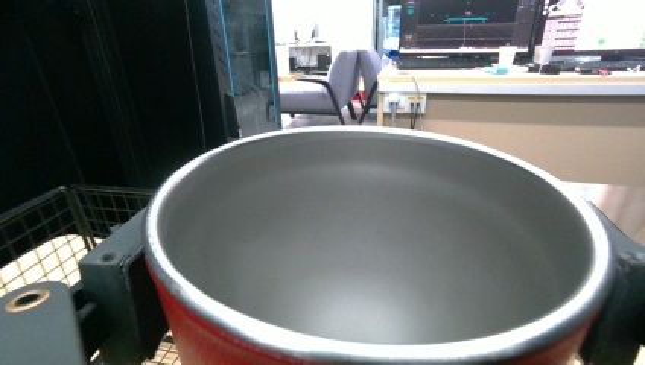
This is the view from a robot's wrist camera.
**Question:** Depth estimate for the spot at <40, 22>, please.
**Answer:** around 1.03 metres

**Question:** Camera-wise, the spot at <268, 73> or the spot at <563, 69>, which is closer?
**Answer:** the spot at <563, 69>

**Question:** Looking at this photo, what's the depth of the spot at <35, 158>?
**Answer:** around 1.06 metres

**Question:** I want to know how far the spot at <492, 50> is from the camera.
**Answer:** around 1.56 metres

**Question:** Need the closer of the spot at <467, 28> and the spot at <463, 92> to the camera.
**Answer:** the spot at <463, 92>

